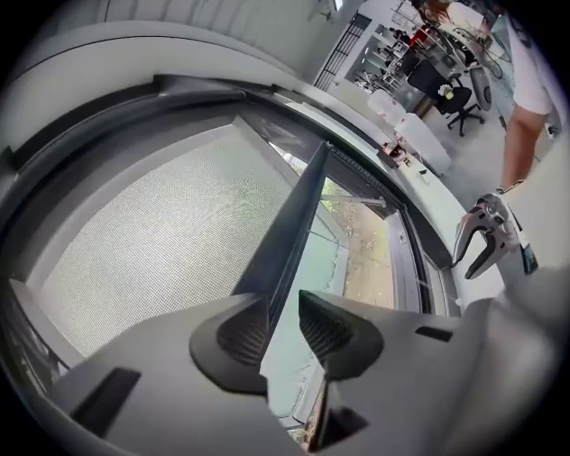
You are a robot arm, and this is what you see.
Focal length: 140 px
Q: Give the depth of pixel [188, 186] relative to the camera. Measure in inches. A rough figure will do.
A: 11
Q: Give the depth of pixel [250, 104] relative to the camera. Measure in inches. A rough figure will do.
A: 15
Q: Give the depth of pixel [229, 283] relative to the camera. Measure in inches. A rough figure will do.
A: 11
Q: Give the depth of pixel [210, 226] relative to the camera. Measure in inches. A rough figure will do.
A: 12
Q: Give the depth of pixel [399, 191] relative to the camera. Measure in inches. A rough figure will do.
A: 18
Q: Give the depth of pixel [258, 203] relative to the camera. Measure in inches. A rough figure will do.
A: 16
Q: does pixel [271, 162] exceed 40 in in distance from the camera
Write 1 for yes and 0 for no.
A: 0
Q: Say how far pixel [229, 283] is from pixel [271, 162]. Measure in inches. A rough figure will do.
A: 18
